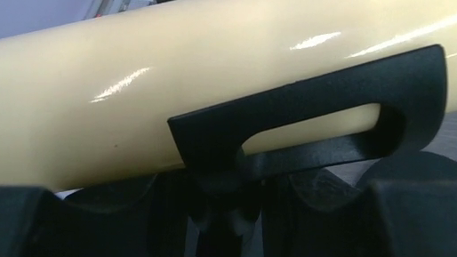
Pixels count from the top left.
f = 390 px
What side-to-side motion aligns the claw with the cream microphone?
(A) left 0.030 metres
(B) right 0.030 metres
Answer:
(A) left 0.030 metres
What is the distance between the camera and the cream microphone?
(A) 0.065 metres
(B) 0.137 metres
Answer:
(A) 0.065 metres
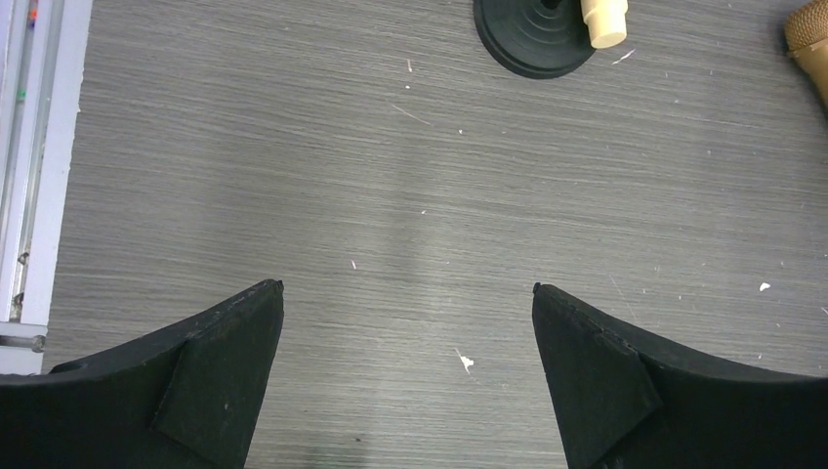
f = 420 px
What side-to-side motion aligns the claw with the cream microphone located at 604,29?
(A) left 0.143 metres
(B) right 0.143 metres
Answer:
(B) right 0.143 metres
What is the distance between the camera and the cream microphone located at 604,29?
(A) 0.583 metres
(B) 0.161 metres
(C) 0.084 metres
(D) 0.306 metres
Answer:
(D) 0.306 metres
